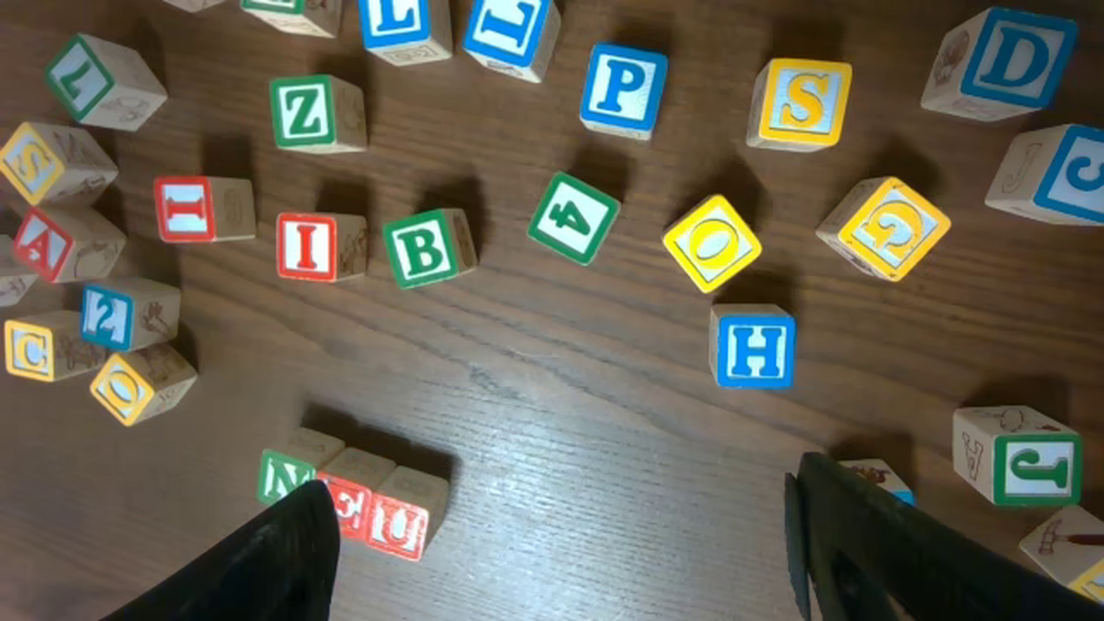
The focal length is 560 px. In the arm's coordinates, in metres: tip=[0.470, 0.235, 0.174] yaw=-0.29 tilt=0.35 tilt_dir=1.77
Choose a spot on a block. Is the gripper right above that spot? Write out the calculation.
Block: pixel (1003, 59)
Where the gripper would land: (610, 337)
Offset right in the image ≈ 0.139 m
Offset up in the image ≈ 0.111 m
Image right, in the arm's axes = (cos(yaw), sin(yaw)) = (cos(-0.29), sin(-0.29)) = (0.958, -0.286)
Image up, in the arm's axes = (-sin(yaw), cos(yaw)) = (0.286, 0.958)
Move = offset right × image right + offset up × image up = 0.139 × (0.958, -0.286) + 0.111 × (0.286, 0.958) = (0.165, 0.067) m
New position = tip + move = (0.470, 0.235) + (0.165, 0.067) = (0.635, 0.302) m
Distance to move = √(0.165² + 0.067²) = 0.178 m
Lined up (within 0.02 m)? 0.178 ≥ 0.02, so no
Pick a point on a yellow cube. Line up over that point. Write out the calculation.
Yellow cube: pixel (711, 242)
Where the gripper would land: (610, 337)
Offset right in the image ≈ 0.042 m
Offset up in the image ≈ 0.046 m
Image right, in the arm's axes = (cos(yaw), sin(yaw)) = (cos(-0.29), sin(-0.29)) = (0.958, -0.286)
Image up, in the arm's axes = (-sin(yaw), cos(yaw)) = (0.286, 0.958)
Move = offset right × image right + offset up × image up = 0.042 × (0.958, -0.286) + 0.046 × (0.286, 0.958) = (0.053, 0.032) m
New position = tip + move = (0.470, 0.235) + (0.053, 0.032) = (0.523, 0.267) m
Distance to move = √(0.053² + 0.032²) = 0.062 m
Lined up before the move (within 0.02 m)? 0.062 ≥ 0.02, so no
